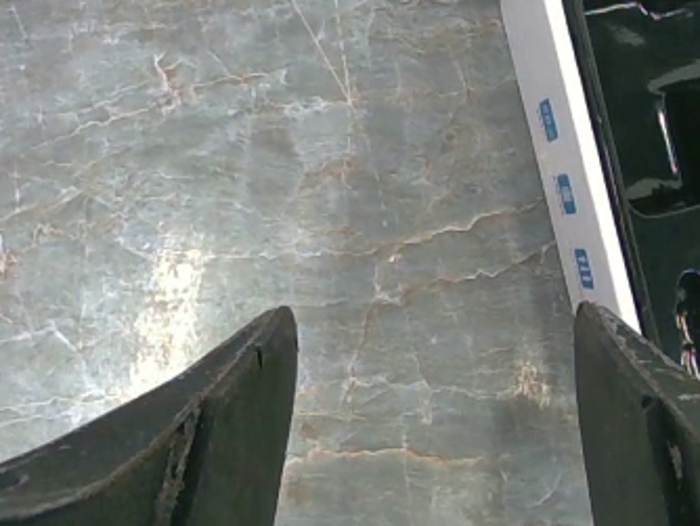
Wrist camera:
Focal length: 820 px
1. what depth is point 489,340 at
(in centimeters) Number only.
33.7
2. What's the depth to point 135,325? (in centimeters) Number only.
32.9
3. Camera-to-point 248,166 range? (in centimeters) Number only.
33.1
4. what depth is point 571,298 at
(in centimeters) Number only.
33.3
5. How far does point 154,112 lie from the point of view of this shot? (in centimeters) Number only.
32.9
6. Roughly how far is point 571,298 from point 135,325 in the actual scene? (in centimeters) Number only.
17.3
